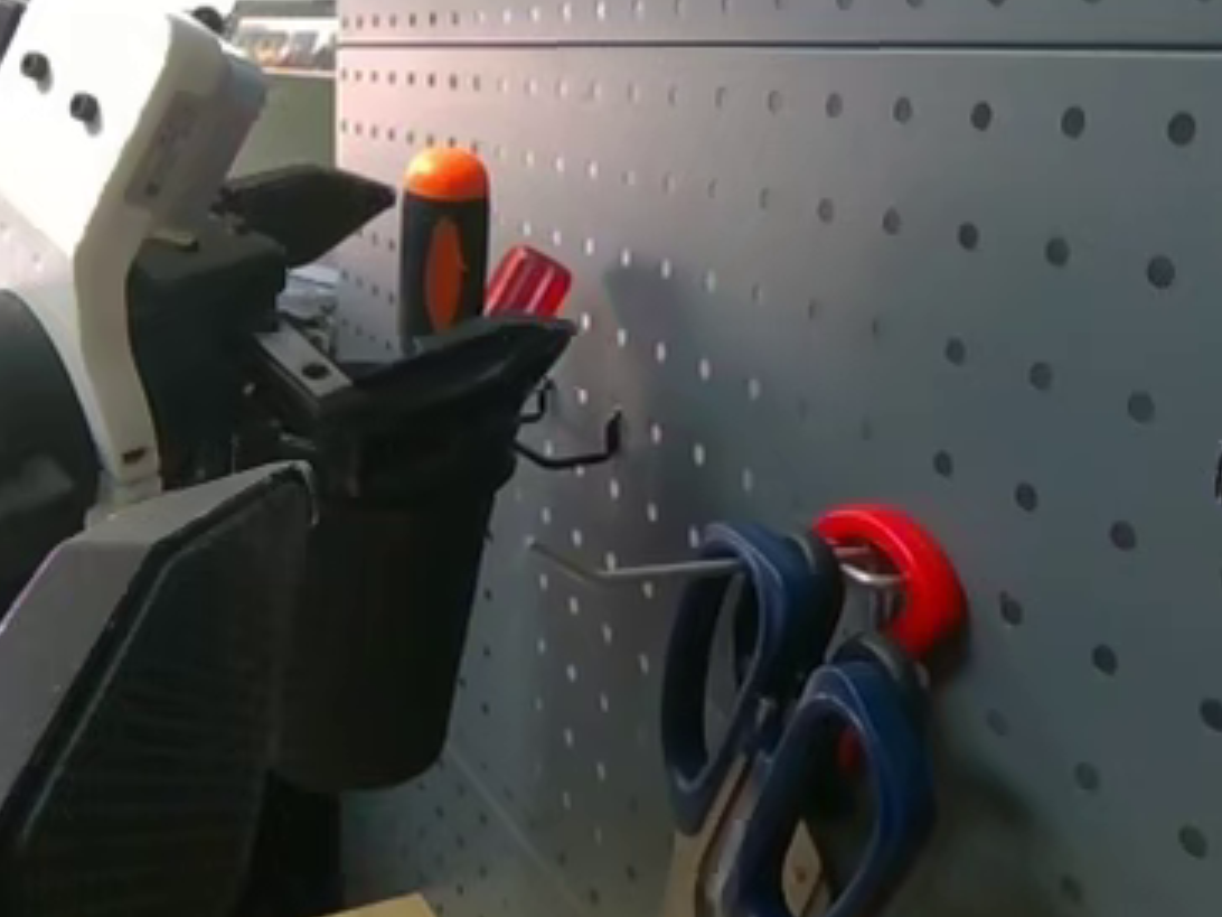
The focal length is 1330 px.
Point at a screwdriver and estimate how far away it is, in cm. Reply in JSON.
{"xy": [444, 179], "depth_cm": 31.8}
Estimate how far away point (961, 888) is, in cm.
27.6
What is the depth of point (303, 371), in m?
0.295
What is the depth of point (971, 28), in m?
0.260
